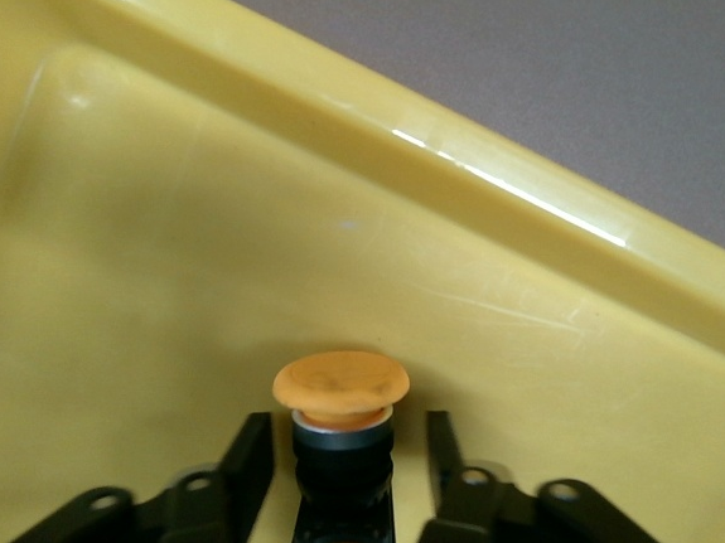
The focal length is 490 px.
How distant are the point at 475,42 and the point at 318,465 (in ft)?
0.430

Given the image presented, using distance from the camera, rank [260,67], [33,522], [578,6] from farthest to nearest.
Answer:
[33,522] → [578,6] → [260,67]

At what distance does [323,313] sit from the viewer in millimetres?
156

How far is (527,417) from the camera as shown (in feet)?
0.523

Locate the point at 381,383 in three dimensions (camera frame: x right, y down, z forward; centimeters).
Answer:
(0.5, 3.1, 13.4)

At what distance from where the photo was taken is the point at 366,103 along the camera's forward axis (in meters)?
0.119

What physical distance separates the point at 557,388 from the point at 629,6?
0.399 ft

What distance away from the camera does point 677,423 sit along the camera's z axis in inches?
6.24

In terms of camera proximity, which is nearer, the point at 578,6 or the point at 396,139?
the point at 396,139

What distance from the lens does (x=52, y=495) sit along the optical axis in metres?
0.167

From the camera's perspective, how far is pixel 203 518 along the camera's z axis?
10.5cm

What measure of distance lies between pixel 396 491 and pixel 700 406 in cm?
10.5

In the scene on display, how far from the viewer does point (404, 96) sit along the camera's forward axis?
0.119m

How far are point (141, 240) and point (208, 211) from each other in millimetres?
23

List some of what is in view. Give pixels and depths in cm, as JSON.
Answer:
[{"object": "yellow tray", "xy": [391, 248], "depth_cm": 15.2}, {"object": "yellow-capped button", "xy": [342, 400], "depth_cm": 12.8}]

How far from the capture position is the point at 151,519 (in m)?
0.112

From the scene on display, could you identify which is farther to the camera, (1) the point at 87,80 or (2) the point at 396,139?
(1) the point at 87,80

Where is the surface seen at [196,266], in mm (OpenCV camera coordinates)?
(-52, -2, 155)
